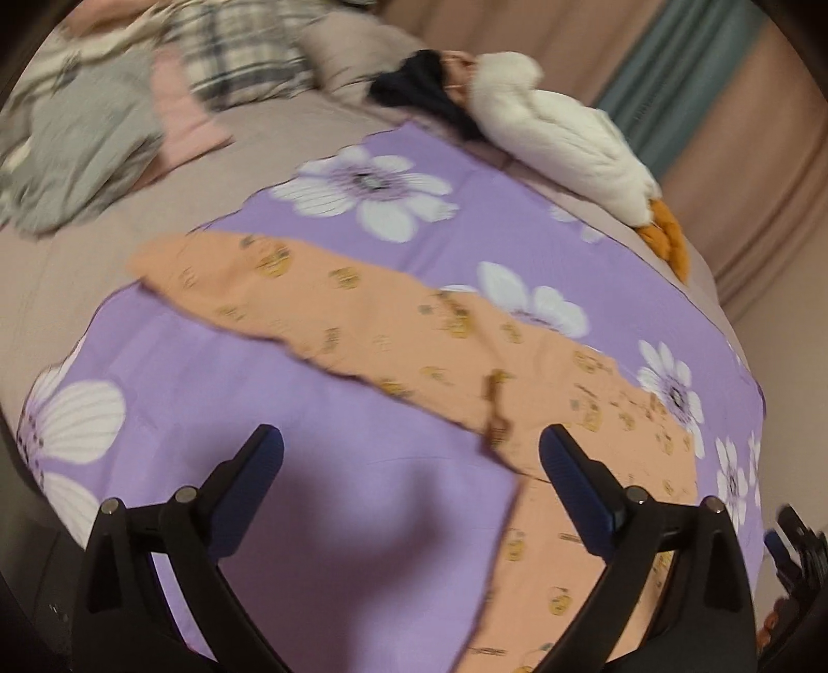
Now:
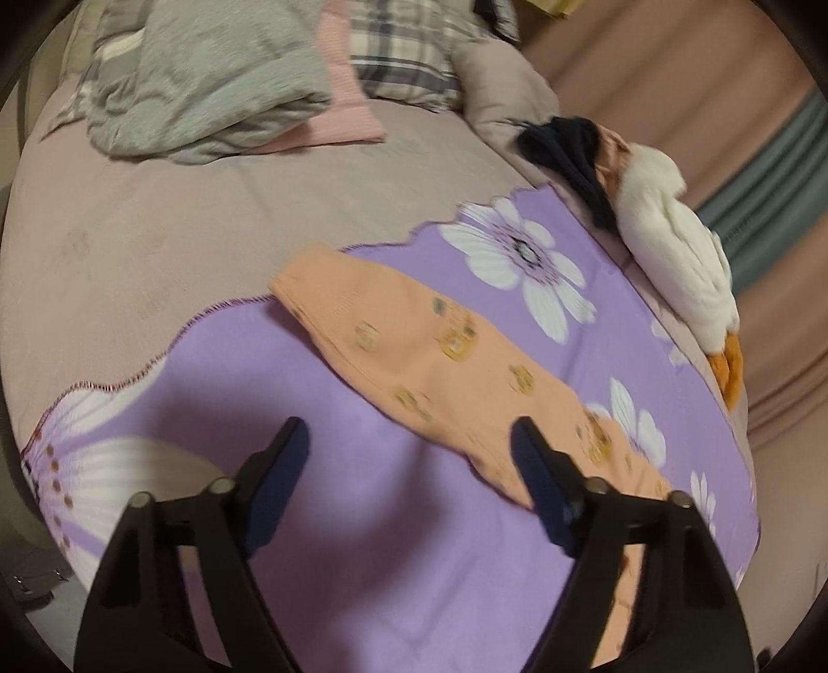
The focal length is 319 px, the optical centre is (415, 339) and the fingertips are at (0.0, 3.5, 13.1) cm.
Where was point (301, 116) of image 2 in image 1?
[149, 155]
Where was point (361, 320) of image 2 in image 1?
[183, 270]
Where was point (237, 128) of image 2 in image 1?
[111, 181]
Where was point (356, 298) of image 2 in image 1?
[179, 258]
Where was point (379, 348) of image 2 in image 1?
[199, 284]
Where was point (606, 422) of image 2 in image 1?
[462, 296]
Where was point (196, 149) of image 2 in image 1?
[89, 208]
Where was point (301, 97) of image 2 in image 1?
[142, 142]
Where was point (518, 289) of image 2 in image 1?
[351, 212]
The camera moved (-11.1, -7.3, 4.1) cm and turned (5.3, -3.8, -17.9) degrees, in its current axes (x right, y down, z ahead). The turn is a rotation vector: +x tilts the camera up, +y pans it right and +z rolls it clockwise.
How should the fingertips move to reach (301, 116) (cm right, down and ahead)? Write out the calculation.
Same point in image 1: (149, 155)
Lens distortion: too large to triangulate
Depth ≈ 20.8 cm
Right of the camera ≈ -9.6 cm
Down from the camera ≈ -18.8 cm
Offset = (right, down, depth) - fingertips = (-9.6, -18.8, 20.8) - (0.0, 3.5, 13.1) = (-9.6, -22.3, 7.7) cm
Between the fingers? no
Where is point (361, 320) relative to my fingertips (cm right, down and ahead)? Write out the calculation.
Same point in image 1: (183, 270)
Lens distortion: too large to triangulate
Depth ≈ 16.6 cm
Right of the camera = (x - centre x) · depth / focal length = (361 - 415) · 16.6 / 319 = -2.8 cm
Down from the camera = (y - centre y) · depth / focal length = (320 - 339) · 16.6 / 319 = -1.0 cm
Offset = (right, down, depth) - fingertips = (-2.8, -1.0, 16.6) - (0.0, 3.5, 13.1) = (-2.8, -4.5, 3.5) cm
Between the fingers? no
